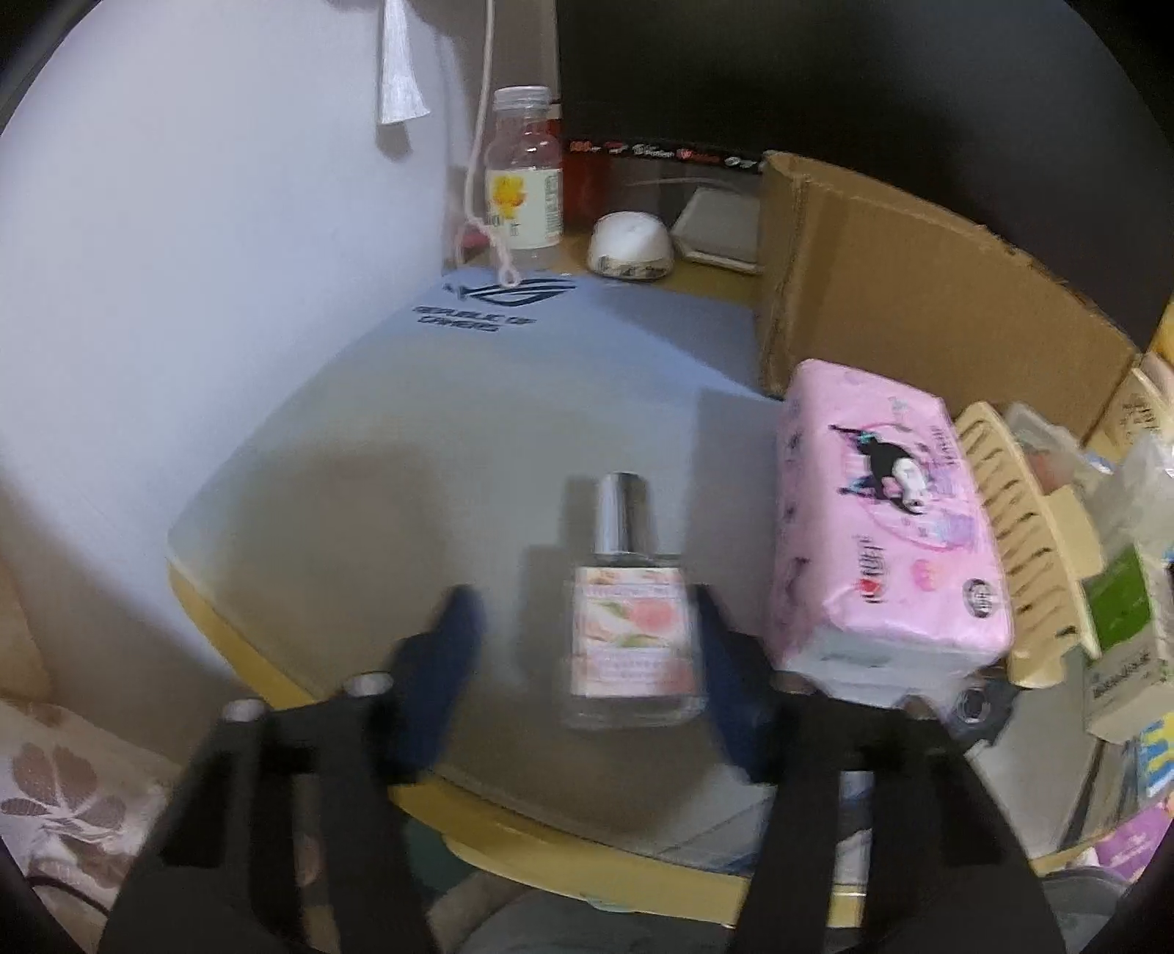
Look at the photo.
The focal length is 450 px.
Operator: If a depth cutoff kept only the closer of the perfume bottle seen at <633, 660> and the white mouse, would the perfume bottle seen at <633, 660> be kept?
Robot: Yes
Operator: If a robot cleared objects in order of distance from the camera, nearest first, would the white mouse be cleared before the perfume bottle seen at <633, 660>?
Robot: No
